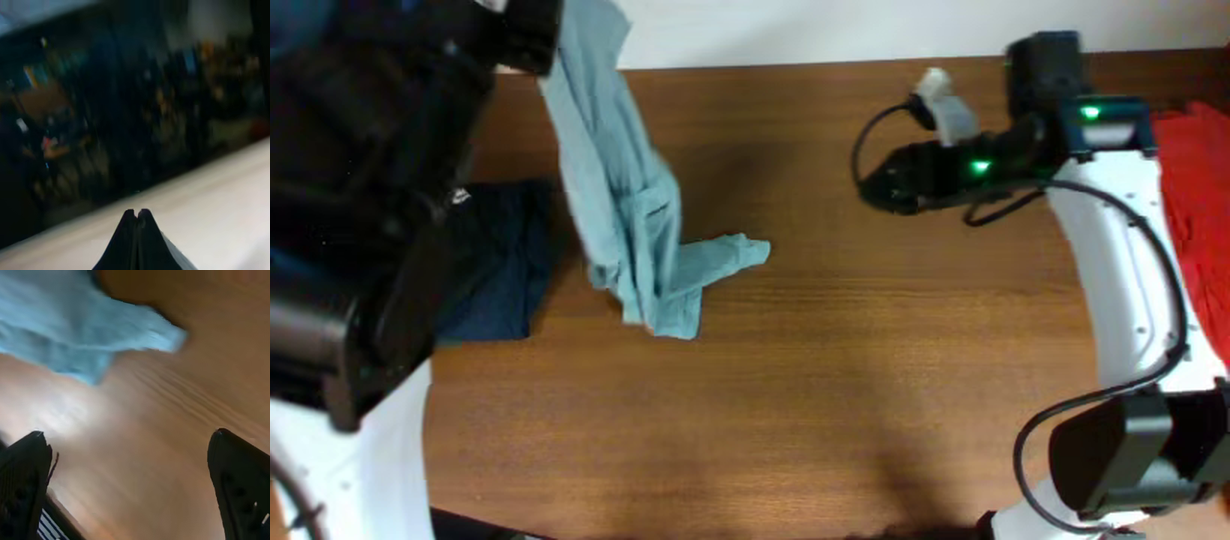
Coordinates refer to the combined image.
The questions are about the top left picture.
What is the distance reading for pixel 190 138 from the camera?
0.65 m

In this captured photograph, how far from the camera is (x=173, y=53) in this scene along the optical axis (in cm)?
59.7

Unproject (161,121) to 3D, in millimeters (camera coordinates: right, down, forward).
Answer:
(68, -34, 637)

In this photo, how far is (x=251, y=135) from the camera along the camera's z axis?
26.17 inches

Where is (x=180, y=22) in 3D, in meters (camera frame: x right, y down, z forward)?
(0.108, -0.267, 0.577)

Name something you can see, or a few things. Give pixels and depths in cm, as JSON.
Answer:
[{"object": "white wall", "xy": [259, 188], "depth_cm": 59.3}]

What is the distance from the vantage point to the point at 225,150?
0.65 m

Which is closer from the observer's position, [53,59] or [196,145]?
[53,59]

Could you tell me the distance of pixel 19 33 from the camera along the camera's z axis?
0.52m

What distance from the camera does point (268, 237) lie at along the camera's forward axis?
638mm

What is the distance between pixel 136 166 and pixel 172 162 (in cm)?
9.8

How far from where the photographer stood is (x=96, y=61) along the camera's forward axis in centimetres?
58.6

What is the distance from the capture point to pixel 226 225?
0.61 meters

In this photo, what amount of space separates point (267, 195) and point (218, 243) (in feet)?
0.57

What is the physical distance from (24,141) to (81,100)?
0.581 ft

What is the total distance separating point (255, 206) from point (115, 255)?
642 millimetres

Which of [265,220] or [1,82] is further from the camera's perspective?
[265,220]
